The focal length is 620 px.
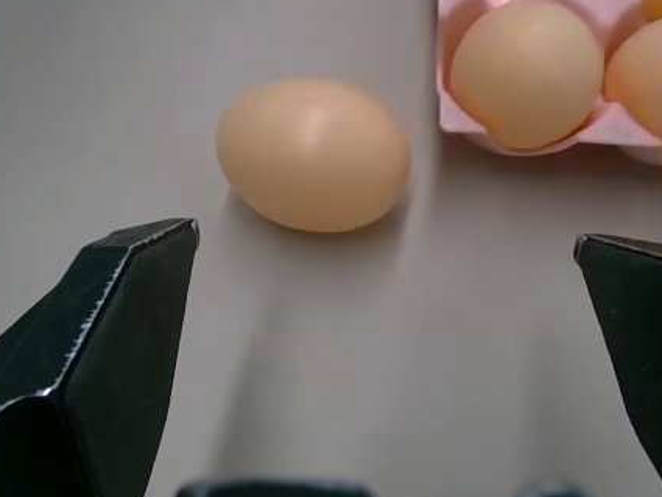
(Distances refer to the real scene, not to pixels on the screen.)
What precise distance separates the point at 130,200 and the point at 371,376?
0.080 metres

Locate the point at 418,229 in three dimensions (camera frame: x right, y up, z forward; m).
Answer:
(0.024, 0.005, 0.168)

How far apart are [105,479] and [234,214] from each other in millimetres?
107

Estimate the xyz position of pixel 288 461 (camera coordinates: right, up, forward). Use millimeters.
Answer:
(-9, -48, 142)

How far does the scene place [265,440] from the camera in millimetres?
144

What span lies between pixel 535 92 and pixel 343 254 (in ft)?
0.209

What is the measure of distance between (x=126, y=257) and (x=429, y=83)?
14.1 cm

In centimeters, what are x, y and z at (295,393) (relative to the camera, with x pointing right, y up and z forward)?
(-0.8, -3.4, 14.8)

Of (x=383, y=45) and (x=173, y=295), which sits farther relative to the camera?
(x=383, y=45)

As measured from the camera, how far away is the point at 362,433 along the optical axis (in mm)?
145

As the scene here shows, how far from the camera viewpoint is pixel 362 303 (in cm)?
15.8

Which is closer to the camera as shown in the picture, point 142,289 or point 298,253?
point 142,289

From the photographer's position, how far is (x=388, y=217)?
16.9cm

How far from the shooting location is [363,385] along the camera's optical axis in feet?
0.490

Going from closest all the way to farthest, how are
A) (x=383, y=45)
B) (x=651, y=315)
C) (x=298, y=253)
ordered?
(x=651, y=315)
(x=298, y=253)
(x=383, y=45)

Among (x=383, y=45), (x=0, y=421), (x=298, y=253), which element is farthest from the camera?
(x=383, y=45)

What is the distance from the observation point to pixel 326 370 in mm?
151

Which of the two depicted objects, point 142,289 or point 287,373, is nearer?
point 142,289

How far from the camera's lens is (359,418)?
146mm

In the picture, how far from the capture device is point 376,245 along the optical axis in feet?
0.541

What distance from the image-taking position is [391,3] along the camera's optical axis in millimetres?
205

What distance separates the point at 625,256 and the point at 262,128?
0.295 feet

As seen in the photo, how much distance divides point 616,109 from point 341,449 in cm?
10.9
